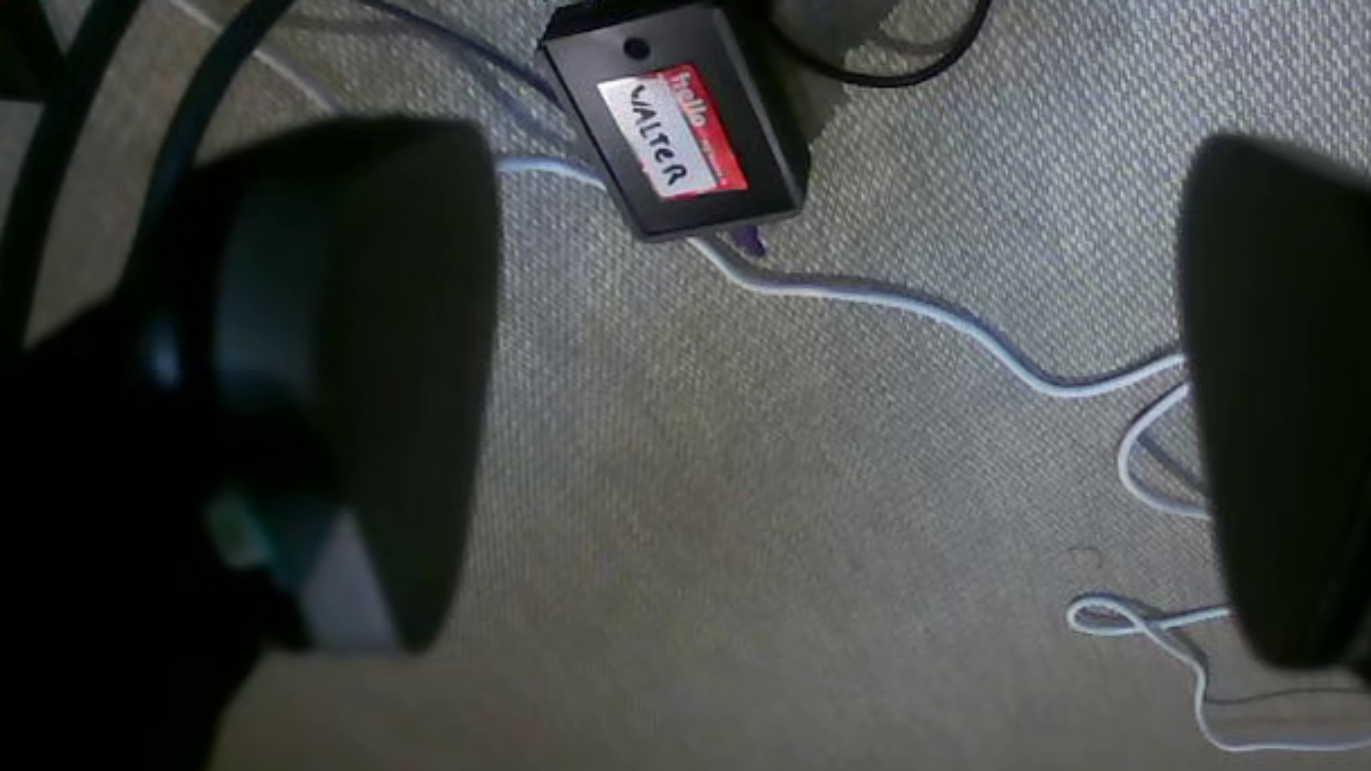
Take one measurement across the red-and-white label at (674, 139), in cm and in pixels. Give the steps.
Real span ≈ 6.8 cm
Edges: (646, 75), (699, 195)
Span in the image = √((699 - 646)² + (195 - 75)²) = 131 px
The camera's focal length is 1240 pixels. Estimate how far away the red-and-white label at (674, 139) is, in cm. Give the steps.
Depth = focal length · real span / span in the image = 1240 · 6.8 / 131 = 64.4 cm
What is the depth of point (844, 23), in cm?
67.2
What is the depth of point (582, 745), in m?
1.30
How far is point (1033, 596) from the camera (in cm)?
104.7
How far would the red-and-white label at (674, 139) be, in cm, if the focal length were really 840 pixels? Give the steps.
Depth = focal length · real span / span in the image = 840 · 6.8 / 131 = 43.6 cm
